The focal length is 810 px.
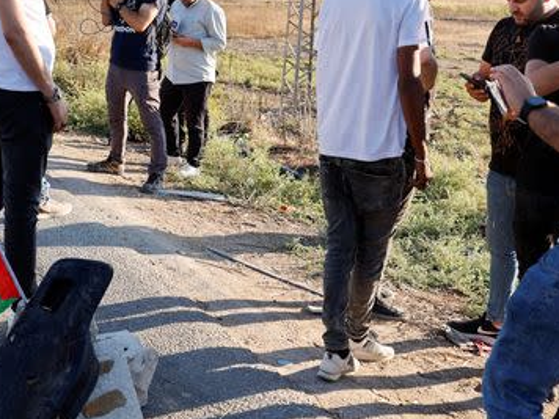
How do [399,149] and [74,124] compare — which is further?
[74,124]

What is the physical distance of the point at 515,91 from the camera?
2.60 meters

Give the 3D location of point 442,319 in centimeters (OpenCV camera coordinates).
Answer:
(108, 73, 539)

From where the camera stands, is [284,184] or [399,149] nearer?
[399,149]

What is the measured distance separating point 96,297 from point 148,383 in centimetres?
68

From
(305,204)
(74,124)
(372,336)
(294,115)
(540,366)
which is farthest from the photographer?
(294,115)

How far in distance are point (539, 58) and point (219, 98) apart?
33.8 ft

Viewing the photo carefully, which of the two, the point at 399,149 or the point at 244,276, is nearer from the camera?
the point at 399,149

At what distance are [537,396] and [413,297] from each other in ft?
10.5

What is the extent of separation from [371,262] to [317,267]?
6.07ft

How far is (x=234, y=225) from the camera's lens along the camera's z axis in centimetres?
698

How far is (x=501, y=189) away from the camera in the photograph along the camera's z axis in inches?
182

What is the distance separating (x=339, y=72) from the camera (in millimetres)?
3960

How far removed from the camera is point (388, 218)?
162 inches

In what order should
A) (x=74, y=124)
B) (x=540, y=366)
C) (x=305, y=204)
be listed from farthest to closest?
(x=74, y=124) > (x=305, y=204) > (x=540, y=366)

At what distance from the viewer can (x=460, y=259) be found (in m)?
6.45

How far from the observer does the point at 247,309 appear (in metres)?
5.07

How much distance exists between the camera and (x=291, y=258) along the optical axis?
6.24 m

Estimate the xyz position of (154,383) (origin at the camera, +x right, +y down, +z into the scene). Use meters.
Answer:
(-0.60, 0.84, 3.89)

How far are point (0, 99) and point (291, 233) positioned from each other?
135 inches

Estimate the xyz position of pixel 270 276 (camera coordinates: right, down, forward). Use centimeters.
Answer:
(-6, 48, 576)

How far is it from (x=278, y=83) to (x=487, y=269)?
47.7 ft

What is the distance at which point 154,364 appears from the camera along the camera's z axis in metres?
3.55
